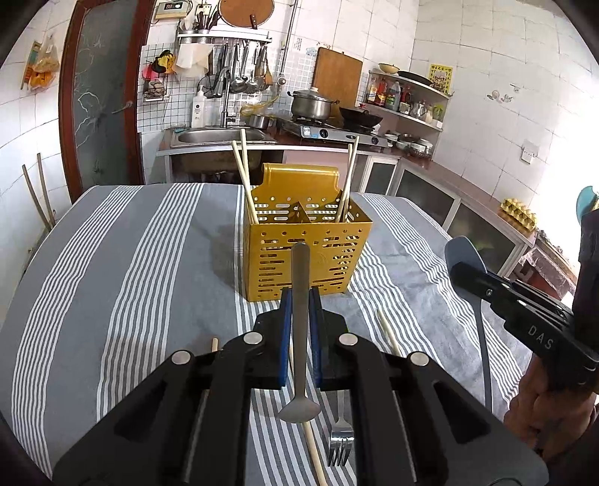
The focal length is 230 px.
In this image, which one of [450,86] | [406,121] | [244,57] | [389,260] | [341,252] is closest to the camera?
[341,252]

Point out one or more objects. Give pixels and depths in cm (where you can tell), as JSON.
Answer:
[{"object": "metal spoon", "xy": [300, 322]}, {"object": "fork", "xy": [340, 437]}, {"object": "yellow caddy", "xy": [321, 258], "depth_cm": 29.3}, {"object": "striped tablecloth", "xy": [131, 261], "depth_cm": 30.6}]

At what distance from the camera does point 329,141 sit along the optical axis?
126.2cm

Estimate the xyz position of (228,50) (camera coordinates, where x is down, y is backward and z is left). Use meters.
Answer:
(-1.149, -1.012, 0.434)

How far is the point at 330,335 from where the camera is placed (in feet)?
0.275

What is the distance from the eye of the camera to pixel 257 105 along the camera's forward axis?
53.33 inches

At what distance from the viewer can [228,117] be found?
1282 mm

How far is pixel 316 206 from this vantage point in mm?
333

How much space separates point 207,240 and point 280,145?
2.681 feet

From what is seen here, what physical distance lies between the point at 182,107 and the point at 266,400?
1.570 metres

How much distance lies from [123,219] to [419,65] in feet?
8.402

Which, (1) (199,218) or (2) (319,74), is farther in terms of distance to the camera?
(2) (319,74)

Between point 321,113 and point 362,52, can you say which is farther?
point 362,52

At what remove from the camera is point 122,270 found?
0.940 ft

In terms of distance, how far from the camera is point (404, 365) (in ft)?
0.215

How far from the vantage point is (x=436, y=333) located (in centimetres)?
29.7

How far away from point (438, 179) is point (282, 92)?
121.1 cm

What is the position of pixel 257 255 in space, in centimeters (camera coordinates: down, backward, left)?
(1.9, -26.2, 4.8)
